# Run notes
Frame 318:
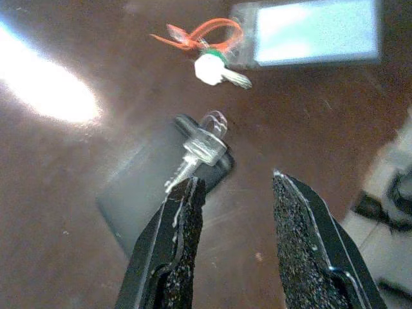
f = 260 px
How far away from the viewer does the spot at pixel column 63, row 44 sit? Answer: 305 millimetres
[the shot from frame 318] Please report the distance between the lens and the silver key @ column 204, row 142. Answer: 188 millimetres
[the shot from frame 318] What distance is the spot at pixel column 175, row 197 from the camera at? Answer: 90 millimetres
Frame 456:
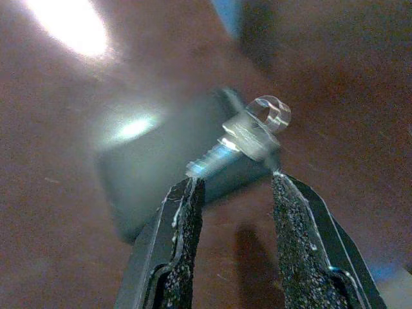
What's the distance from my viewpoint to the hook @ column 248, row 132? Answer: 132 millimetres
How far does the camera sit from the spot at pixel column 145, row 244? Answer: 73 millimetres
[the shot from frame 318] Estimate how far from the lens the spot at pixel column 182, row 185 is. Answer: 99 millimetres
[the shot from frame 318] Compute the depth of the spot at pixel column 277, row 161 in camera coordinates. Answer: 168 millimetres
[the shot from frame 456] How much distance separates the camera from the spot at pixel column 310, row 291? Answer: 69 millimetres
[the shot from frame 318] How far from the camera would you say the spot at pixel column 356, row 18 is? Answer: 173 millimetres
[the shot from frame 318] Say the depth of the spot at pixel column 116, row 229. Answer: 194 millimetres
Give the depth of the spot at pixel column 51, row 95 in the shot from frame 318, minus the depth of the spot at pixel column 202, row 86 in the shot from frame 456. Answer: 113 millimetres
